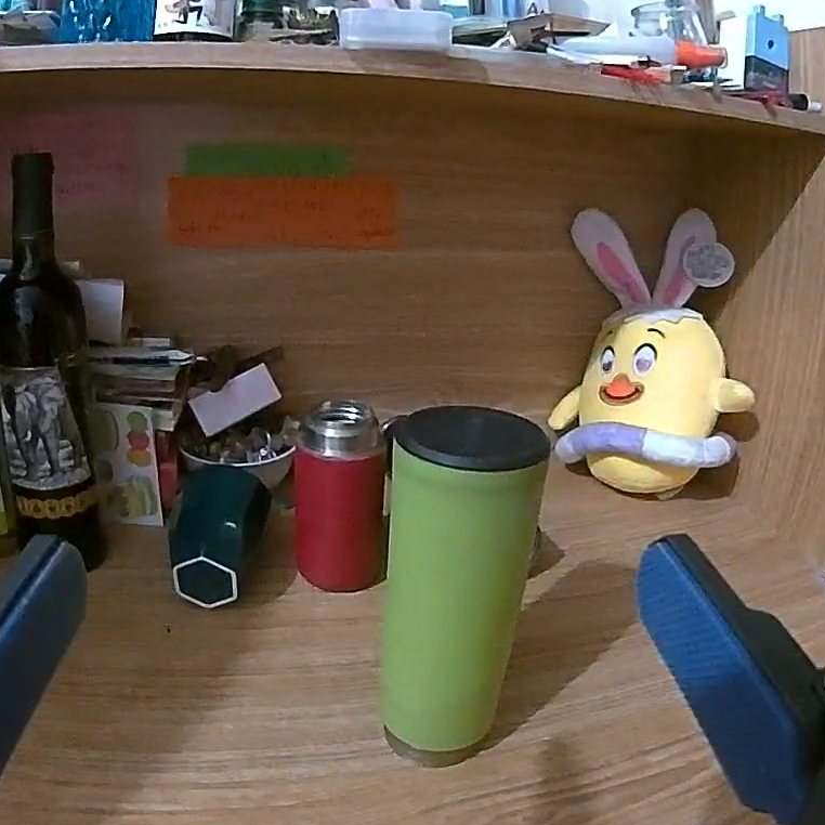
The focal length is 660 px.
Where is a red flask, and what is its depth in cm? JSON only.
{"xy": [339, 498], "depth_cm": 42.7}
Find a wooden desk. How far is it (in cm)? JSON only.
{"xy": [253, 821], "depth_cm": 25.6}
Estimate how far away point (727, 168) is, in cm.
57.7
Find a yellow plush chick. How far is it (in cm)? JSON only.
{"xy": [655, 410], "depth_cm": 54.7}
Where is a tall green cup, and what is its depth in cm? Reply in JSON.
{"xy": [456, 583], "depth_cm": 26.2}
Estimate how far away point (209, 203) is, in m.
0.58
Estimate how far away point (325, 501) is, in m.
0.43
